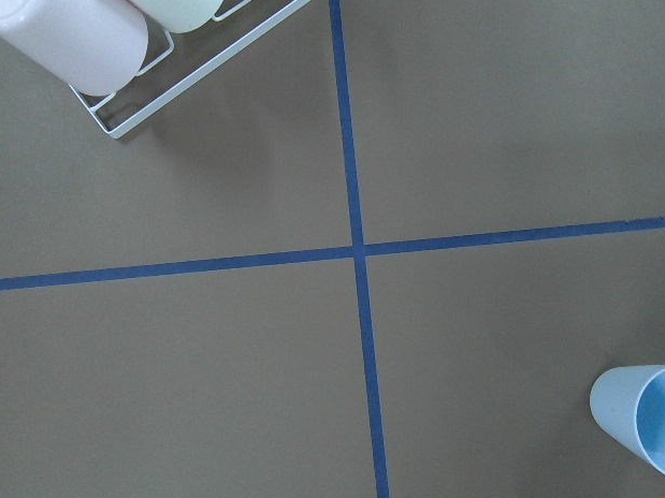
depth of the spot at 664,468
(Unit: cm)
34.2 centimeters
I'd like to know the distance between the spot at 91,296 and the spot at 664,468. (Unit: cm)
46.1 centimeters
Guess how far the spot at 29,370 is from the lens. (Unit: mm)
424 millimeters
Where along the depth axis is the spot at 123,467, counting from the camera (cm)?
41.4 centimeters
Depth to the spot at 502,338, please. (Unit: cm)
42.1 centimeters
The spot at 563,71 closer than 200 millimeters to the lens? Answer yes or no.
no
